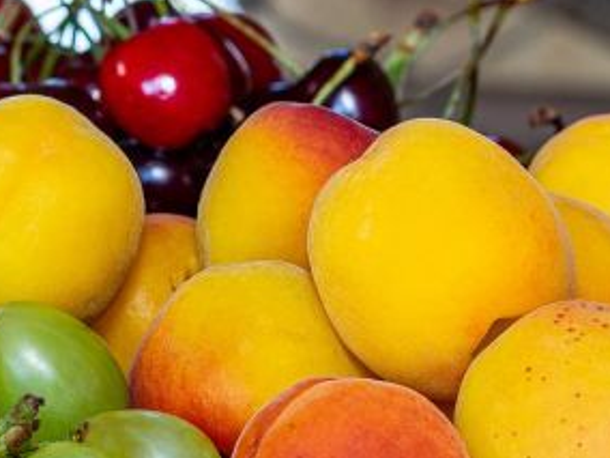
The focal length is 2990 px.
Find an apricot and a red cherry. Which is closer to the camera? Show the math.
Apricot: at (432, 250), depth ≈ 49.4 cm
Red cherry: at (166, 84), depth ≈ 57.3 cm
Compare the depths: 49.4 < 57.3
Closer: apricot
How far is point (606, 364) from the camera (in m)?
0.474
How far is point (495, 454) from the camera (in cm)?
47.7
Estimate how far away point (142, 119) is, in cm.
57.8
